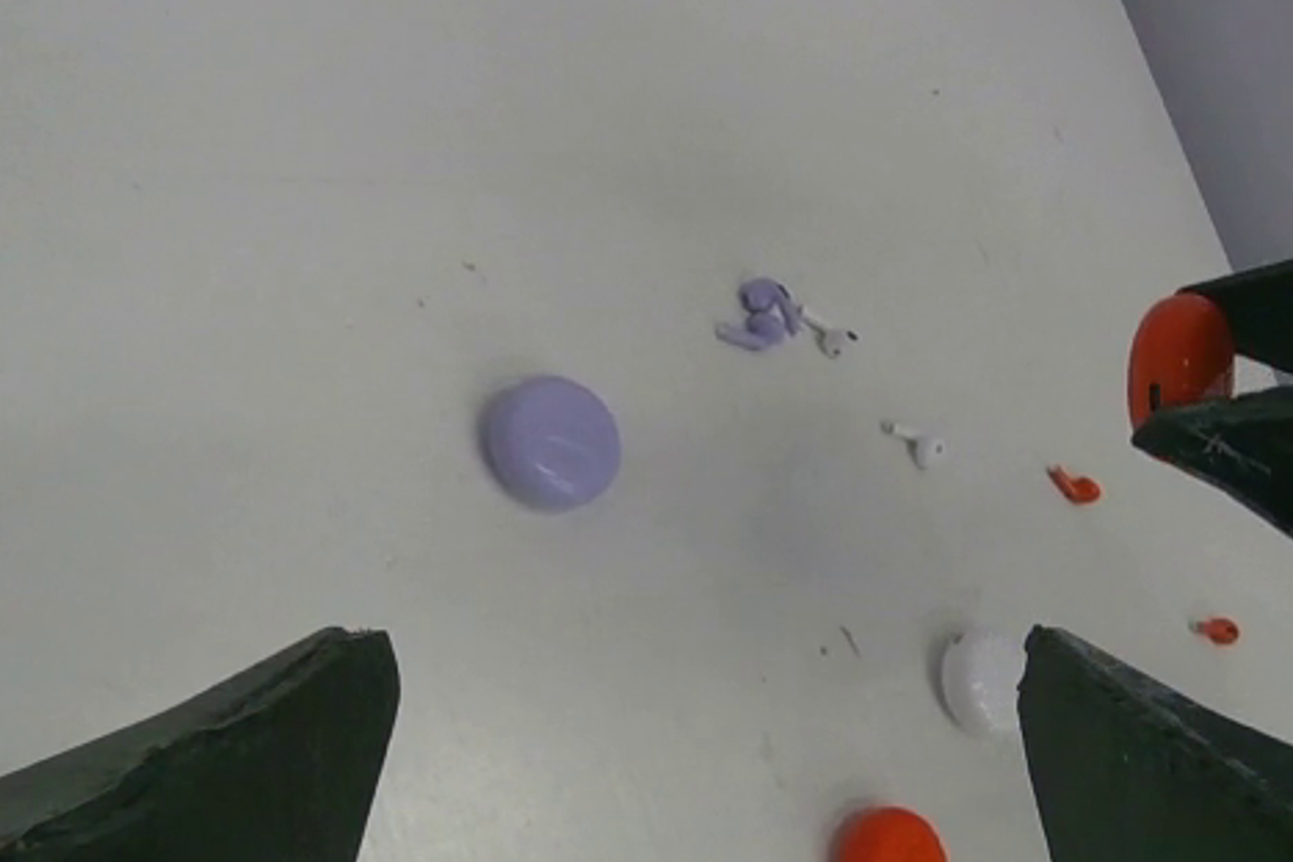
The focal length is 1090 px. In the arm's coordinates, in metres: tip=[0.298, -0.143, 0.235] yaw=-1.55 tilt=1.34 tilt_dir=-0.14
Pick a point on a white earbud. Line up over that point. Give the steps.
White earbud: pixel (926, 448)
Where the gripper would land: (283, 824)
Gap right in the picture ≈ 0.265 m
Gap up in the picture ≈ 0.197 m
Picture right, in the arm's axes = (cos(yaw), sin(yaw)) = (cos(-1.55), sin(-1.55)) = (0.021, -1.000)
Picture up, in the arm's axes = (-sin(yaw), cos(yaw)) = (1.000, 0.021)
Move = gap right × picture right + gap up × picture up = 0.265 × (0.021, -1.000) + 0.197 × (1.000, 0.021) = (0.203, -0.261) m
New position = tip + move = (0.298, -0.143) + (0.203, -0.261) = (0.501, -0.404) m
Distance to move = √(0.203² + (-0.261)²) = 0.331 m
Lined up already (within 0.02 m)? 0.331 ≥ 0.02, so no
